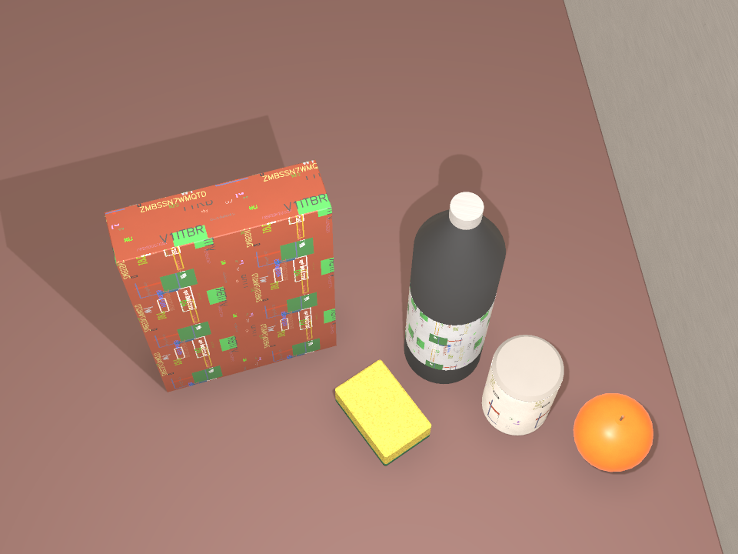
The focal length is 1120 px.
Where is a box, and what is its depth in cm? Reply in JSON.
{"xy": [231, 273], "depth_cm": 105.3}
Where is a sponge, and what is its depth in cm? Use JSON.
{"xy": [383, 412], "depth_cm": 120.2}
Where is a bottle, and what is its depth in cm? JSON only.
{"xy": [452, 290], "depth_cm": 104.9}
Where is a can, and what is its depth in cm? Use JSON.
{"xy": [522, 384], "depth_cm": 113.6}
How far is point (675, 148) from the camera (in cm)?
181.0
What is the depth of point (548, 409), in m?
1.187
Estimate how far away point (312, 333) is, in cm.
122.4
